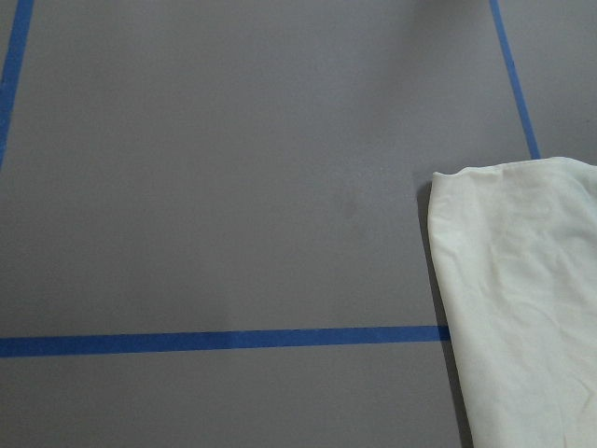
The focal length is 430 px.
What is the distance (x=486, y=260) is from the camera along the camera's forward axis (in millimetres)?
312

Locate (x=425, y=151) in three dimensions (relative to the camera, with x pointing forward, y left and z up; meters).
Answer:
(0.338, -0.099, 0.058)

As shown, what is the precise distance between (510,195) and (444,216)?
65 mm

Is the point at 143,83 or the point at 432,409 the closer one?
the point at 432,409

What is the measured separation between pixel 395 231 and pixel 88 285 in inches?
7.81

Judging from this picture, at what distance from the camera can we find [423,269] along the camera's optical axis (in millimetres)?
302

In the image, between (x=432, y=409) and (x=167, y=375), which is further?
(x=432, y=409)

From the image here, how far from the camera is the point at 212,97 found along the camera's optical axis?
304 millimetres

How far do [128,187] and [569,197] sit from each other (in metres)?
0.327

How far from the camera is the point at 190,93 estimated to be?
0.300 meters

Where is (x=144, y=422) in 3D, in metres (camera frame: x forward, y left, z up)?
(0.227, 0.081, -0.102)

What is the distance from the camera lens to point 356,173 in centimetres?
31.4

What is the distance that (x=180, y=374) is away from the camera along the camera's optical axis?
0.239 meters

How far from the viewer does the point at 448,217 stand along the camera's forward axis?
12.39 inches

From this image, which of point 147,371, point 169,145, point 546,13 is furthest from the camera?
point 546,13

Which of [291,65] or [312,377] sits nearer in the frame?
[312,377]

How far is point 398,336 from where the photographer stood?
0.280 m

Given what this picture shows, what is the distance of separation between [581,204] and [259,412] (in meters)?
0.292

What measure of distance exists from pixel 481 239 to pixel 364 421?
0.507ft

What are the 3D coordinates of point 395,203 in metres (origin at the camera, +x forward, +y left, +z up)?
(0.314, -0.070, 0.017)

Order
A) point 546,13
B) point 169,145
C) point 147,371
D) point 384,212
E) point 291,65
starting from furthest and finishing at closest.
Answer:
point 546,13
point 291,65
point 384,212
point 169,145
point 147,371

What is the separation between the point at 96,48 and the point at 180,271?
166mm

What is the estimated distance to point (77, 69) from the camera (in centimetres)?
28.4
